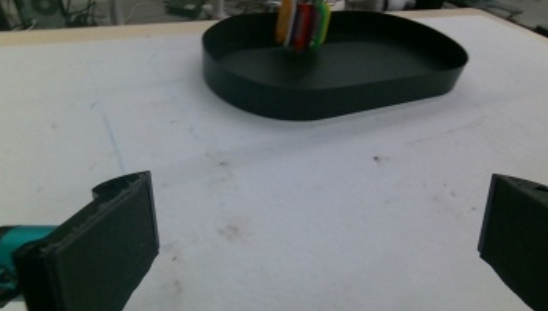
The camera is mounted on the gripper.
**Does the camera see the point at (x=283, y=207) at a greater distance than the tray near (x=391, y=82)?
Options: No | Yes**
No

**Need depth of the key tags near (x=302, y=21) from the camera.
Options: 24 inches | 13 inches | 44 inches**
13 inches

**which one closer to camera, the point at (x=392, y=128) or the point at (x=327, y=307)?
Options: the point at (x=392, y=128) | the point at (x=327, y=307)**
the point at (x=327, y=307)

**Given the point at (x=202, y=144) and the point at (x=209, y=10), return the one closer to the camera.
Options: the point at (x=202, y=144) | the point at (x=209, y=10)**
the point at (x=202, y=144)

